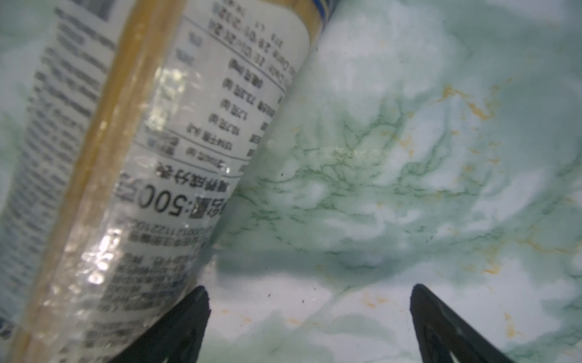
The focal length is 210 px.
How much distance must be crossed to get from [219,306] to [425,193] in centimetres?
11.7

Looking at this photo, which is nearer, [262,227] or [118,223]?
[118,223]

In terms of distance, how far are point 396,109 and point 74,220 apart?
12.1 cm

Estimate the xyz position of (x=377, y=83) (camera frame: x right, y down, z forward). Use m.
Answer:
(0.038, -0.040, 0.089)

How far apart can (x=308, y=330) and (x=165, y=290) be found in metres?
0.08

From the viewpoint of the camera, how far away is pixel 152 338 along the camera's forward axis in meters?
0.07

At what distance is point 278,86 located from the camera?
68 mm

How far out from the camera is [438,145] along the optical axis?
93mm

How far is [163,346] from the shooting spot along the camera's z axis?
0.07 metres

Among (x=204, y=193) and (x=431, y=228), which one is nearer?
(x=204, y=193)

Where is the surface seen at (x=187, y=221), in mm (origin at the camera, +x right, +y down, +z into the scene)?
(-33, 12, 71)

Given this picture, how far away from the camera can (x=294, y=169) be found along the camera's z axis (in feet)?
0.32

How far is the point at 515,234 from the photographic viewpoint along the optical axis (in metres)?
0.10

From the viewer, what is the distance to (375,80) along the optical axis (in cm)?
8.8

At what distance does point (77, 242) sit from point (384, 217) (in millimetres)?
115

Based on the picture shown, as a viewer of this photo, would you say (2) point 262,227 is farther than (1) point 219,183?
Yes

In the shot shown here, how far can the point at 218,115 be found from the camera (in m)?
0.06

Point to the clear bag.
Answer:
[139,158]
